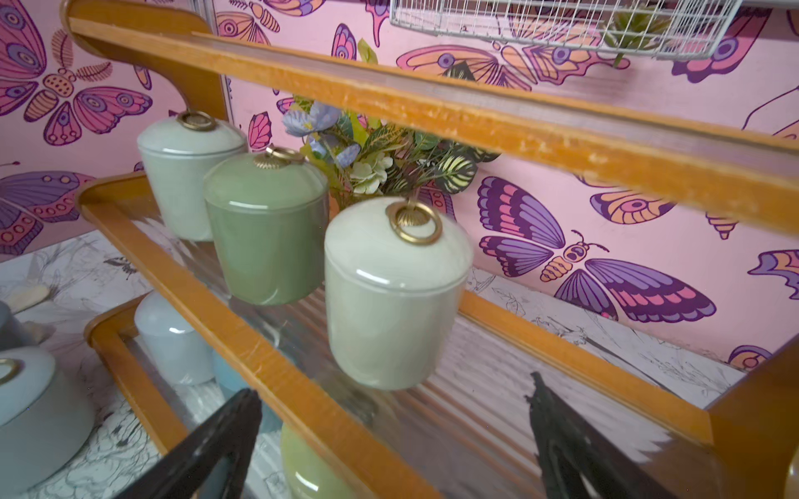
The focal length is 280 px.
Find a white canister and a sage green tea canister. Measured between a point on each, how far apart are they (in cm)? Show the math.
White canister: pixel (398, 252), depth: about 12.4 cm
Sage green tea canister: pixel (264, 191), depth: about 16.2 cm
Difference in the image plane: about 8.2 cm
Depth difference = 16.2 - 12.4 = 3.8 cm
Total distance = sqrt(difference in the image plane^2 + depth difference^2) = sqrt(8.2^2 + 3.8^2) = 9.0 cm
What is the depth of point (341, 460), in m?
0.125
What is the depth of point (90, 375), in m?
0.296
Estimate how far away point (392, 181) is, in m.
0.384
